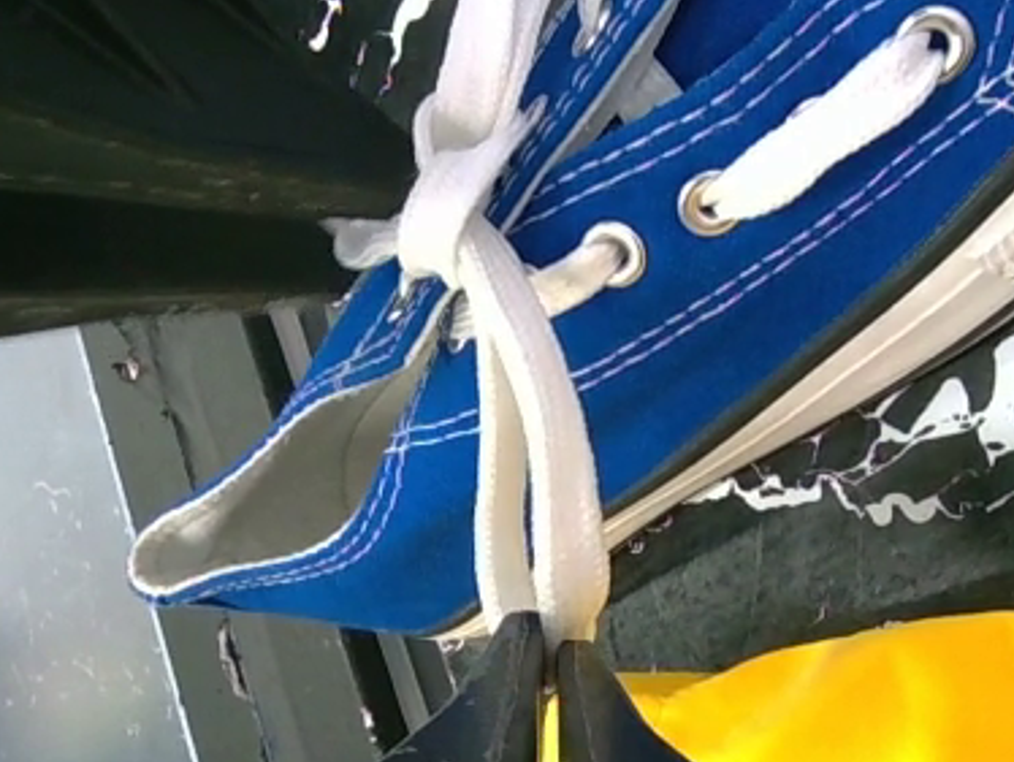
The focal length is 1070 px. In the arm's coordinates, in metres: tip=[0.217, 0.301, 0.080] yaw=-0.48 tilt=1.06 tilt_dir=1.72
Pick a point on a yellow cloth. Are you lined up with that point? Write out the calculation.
Yellow cloth: at (993, 725)
Going straight down, the gripper lands at: (821, 600)
Error right in the image ≈ 0.043 m
Error up in the image ≈ -0.010 m
Image right, in the arm's axes = (cos(yaw), sin(yaw)) = (cos(-0.48), sin(-0.48)) = (0.887, -0.462)
Image up, in the arm's axes = (-sin(yaw), cos(yaw)) = (0.462, 0.887)
Move = error right * image right + error up * image up = 0.043 * (0.887, -0.462) + (-0.010) * (0.462, 0.887) = (0.034, -0.029) m
Goal = tip + move = (0.217, 0.301) + (0.034, -0.029) = (0.251, 0.272) m
Distance to move = sqrt(0.034^2 + (-0.029)^2) = 0.045 m
Lined up (within 0.02 m)? 0.045 >= 0.02, so no
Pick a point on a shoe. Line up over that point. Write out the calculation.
Shoe: at (836, 109)
Going straight down, the gripper lands at: (821, 600)
Error right in the image ≈ 0.035 m
Error up in the image ≈ 0.072 m
Image right, in the arm's axes = (cos(yaw), sin(yaw)) = (cos(-0.48), sin(-0.48)) = (0.887, -0.462)
Image up, in the arm's axes = (-sin(yaw), cos(yaw)) = (0.462, 0.887)
Move = error right * image right + error up * image up = 0.035 * (0.887, -0.462) + 0.072 * (0.462, 0.887) = (0.064, 0.048) m
Goal = tip + move = (0.217, 0.301) + (0.064, 0.048) = (0.281, 0.349) m
Distance to move = sqrt(0.064^2 + 0.048^2) = 0.080 m
Lined up before moving (within 0.02 m)? 0.080 >= 0.02, so no
